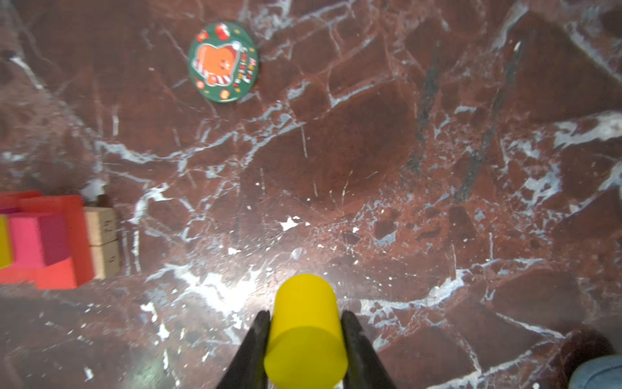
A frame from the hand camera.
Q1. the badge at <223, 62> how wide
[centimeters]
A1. About 4.9 centimeters.

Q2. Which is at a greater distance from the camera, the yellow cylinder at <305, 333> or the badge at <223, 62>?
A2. The badge.

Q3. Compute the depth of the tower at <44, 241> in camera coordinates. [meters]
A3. About 0.134 meters.

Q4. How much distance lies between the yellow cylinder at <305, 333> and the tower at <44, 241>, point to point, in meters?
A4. About 0.171 meters.

